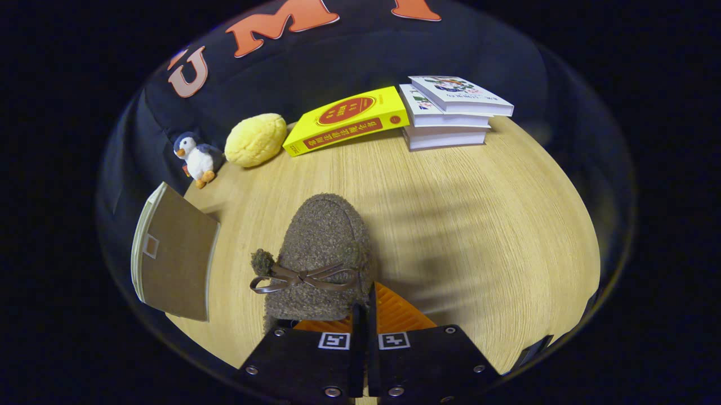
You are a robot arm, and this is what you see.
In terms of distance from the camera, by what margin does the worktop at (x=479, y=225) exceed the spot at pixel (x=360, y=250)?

approximately 0.055m

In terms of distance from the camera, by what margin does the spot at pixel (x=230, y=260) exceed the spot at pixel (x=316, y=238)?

approximately 0.105m

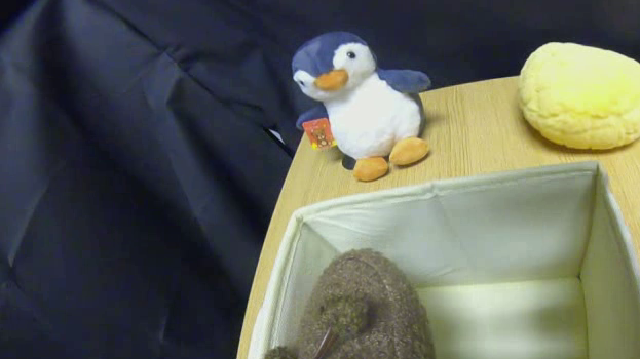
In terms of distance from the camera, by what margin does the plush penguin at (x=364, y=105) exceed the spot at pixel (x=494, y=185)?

approximately 0.241m

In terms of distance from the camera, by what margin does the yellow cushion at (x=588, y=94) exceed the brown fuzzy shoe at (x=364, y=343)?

approximately 0.121m

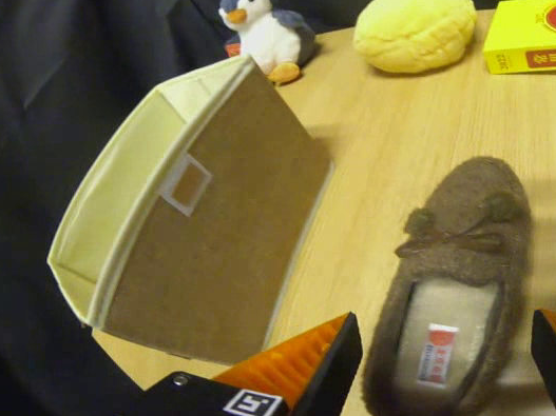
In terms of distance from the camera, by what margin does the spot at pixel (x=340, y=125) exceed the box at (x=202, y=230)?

approximately 0.163m

